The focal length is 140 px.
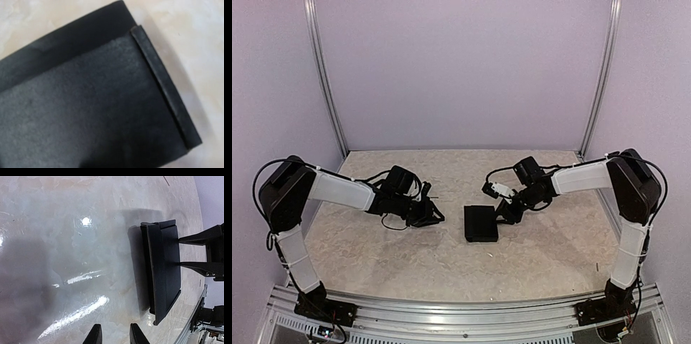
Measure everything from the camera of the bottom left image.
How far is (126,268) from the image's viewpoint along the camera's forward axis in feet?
0.53

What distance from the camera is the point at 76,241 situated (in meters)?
0.12

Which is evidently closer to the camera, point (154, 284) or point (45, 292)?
point (45, 292)

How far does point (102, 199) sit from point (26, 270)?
100 mm

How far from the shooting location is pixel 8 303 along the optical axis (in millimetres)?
76

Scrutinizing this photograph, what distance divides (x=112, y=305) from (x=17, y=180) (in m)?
0.15

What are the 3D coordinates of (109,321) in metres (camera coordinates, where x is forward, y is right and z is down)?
(0.145, -0.002, 0.070)

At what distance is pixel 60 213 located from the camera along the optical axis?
0.10 meters

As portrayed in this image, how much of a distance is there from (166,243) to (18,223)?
17.1 cm

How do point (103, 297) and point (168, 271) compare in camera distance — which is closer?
point (103, 297)

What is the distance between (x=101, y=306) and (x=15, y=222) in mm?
112

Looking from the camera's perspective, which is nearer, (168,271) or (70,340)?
(70,340)

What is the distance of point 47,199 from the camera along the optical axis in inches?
3.74

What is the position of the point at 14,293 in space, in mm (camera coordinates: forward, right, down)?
(81, -72, 24)

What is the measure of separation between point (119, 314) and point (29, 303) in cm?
10.4

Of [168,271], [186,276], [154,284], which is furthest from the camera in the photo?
[186,276]

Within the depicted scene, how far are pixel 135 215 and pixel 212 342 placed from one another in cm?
153.1

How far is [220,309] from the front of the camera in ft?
1.32

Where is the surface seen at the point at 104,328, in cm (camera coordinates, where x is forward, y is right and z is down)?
(13.9, -0.9, 7.6)

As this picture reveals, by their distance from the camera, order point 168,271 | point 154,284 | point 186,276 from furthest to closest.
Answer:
point 186,276, point 168,271, point 154,284

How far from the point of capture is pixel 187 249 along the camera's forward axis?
0.32 metres

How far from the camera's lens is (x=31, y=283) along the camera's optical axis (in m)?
0.09

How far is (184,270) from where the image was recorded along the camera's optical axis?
0.31 meters
